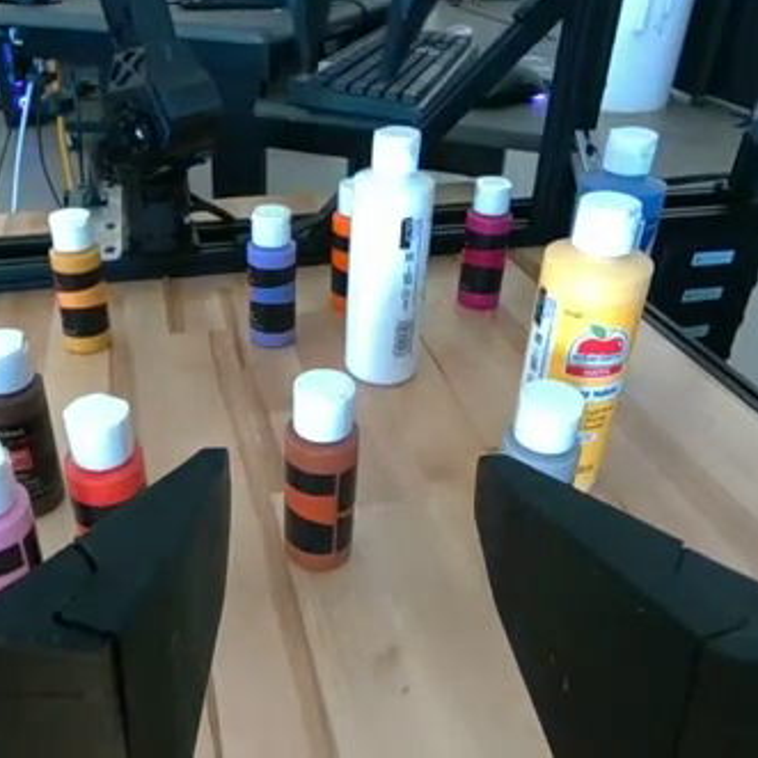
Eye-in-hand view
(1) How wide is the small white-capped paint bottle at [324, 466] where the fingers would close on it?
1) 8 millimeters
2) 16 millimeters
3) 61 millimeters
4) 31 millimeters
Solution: 4
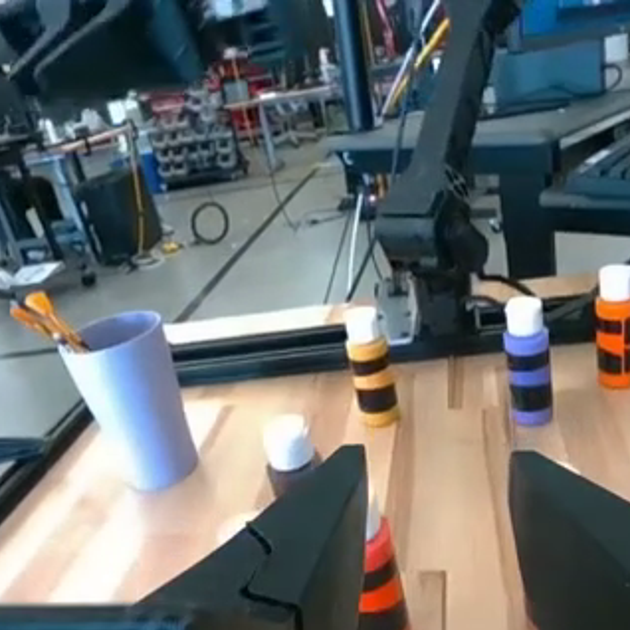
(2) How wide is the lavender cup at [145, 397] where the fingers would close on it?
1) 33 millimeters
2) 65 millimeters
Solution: 2
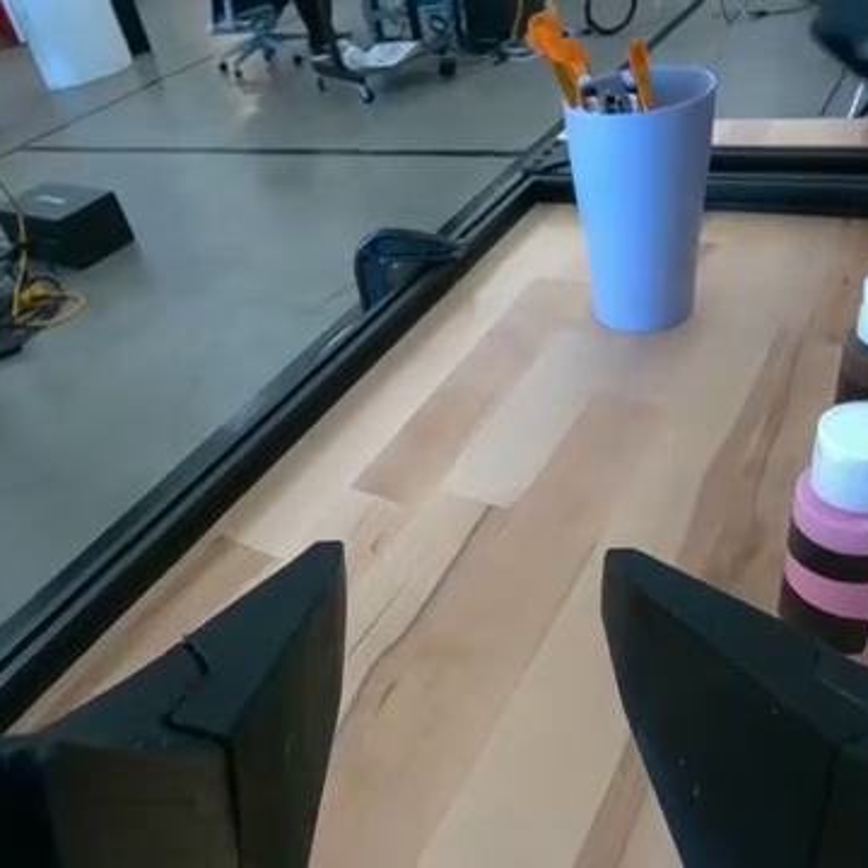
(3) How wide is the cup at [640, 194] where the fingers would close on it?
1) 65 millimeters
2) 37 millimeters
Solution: 1
